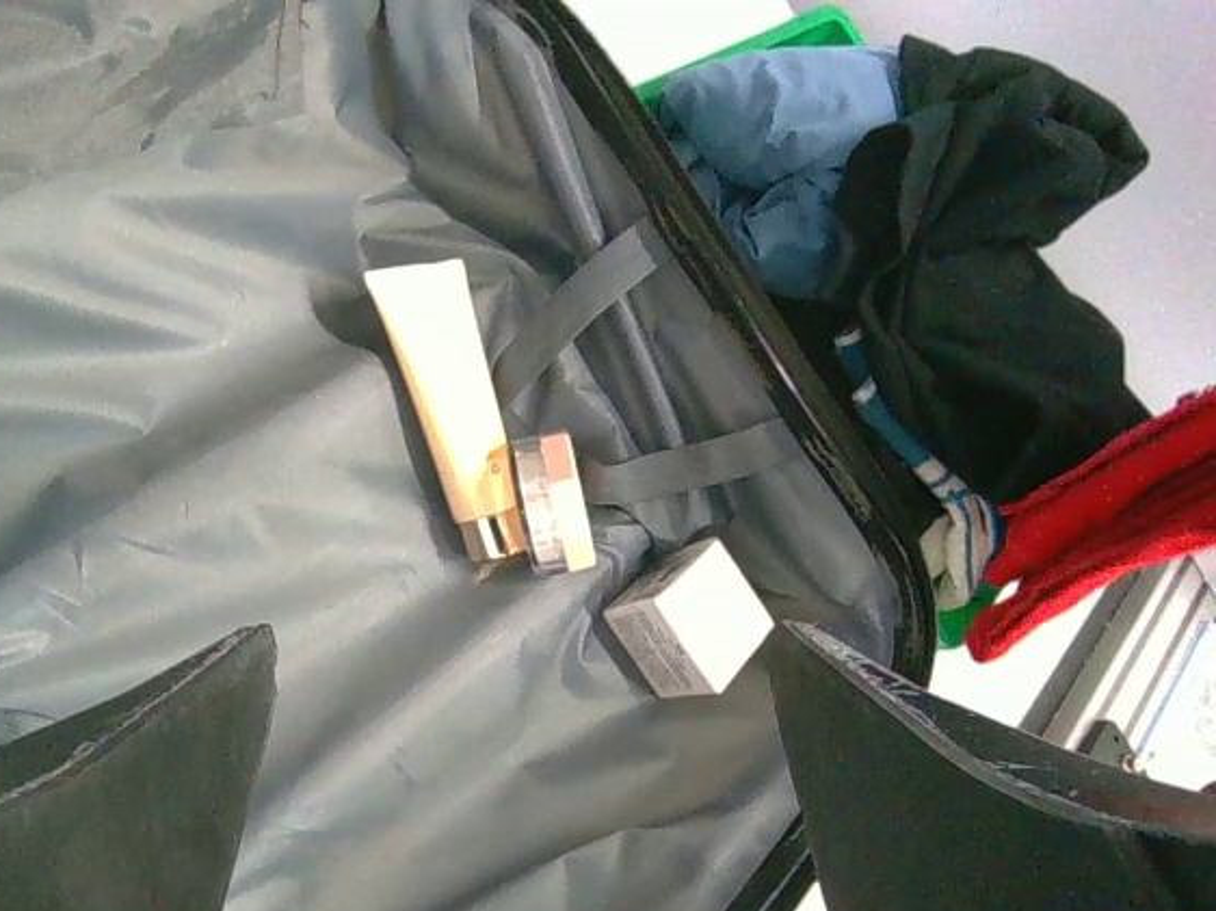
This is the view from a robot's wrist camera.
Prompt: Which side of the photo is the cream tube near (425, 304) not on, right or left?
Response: Right.

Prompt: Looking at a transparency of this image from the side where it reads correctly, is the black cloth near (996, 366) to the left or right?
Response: Right.

